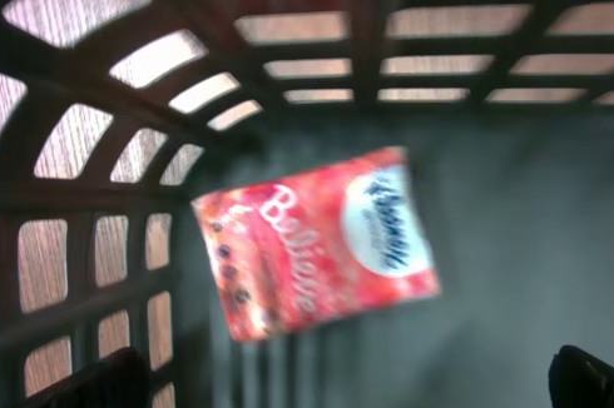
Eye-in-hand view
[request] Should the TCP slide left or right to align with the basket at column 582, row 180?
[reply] Right
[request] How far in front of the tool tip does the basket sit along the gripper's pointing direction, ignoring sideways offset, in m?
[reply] 0.082 meters
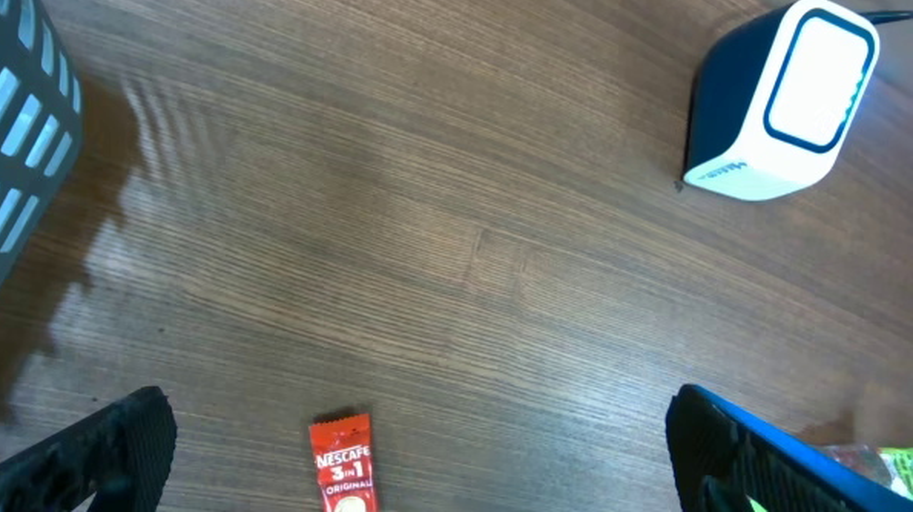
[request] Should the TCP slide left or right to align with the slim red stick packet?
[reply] Left
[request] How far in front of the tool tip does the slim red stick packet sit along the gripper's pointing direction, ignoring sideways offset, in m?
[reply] 0.134 meters
